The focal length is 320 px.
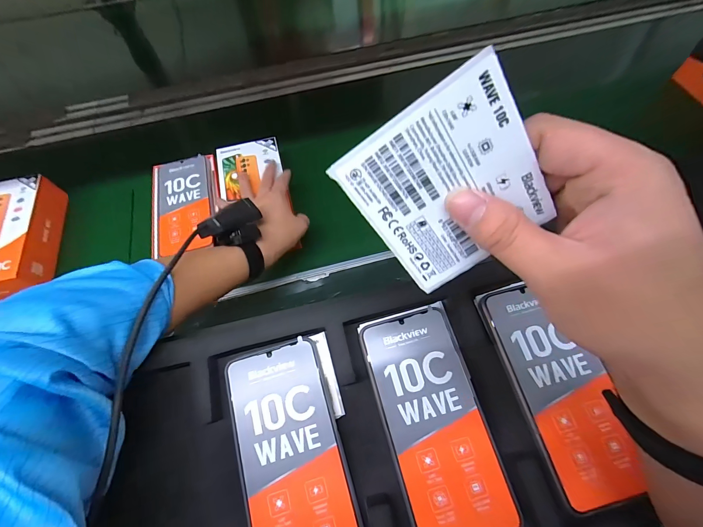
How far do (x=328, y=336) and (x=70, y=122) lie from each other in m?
0.747

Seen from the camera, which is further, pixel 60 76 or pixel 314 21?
pixel 314 21

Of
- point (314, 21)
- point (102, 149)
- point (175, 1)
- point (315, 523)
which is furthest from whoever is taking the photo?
point (314, 21)

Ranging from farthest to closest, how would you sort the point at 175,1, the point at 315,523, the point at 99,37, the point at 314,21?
the point at 314,21 → the point at 175,1 → the point at 99,37 → the point at 315,523

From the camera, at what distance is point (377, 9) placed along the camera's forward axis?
2186 mm

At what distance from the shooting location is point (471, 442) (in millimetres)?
247

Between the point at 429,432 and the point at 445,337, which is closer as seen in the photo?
the point at 429,432

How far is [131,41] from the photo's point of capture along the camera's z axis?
94.7 cm

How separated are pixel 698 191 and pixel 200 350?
1.907 feet

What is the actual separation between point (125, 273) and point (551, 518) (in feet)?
1.188

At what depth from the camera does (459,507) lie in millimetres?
232

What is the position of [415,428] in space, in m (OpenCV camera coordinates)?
(0.051, 0.131, 0.250)

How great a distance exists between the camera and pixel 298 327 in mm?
279

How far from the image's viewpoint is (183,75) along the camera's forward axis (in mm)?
1192

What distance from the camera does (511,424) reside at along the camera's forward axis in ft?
0.855

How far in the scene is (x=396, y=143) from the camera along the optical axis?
0.420ft

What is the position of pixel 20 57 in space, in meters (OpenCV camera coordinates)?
(-0.993, -0.619, 0.946)

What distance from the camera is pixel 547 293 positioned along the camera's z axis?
129 mm

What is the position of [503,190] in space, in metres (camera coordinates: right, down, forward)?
(0.068, -0.032, 0.141)

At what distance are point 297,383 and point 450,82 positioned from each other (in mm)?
236

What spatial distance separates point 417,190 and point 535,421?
0.227 metres

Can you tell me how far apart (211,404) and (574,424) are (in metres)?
0.287

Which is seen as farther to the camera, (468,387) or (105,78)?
(105,78)
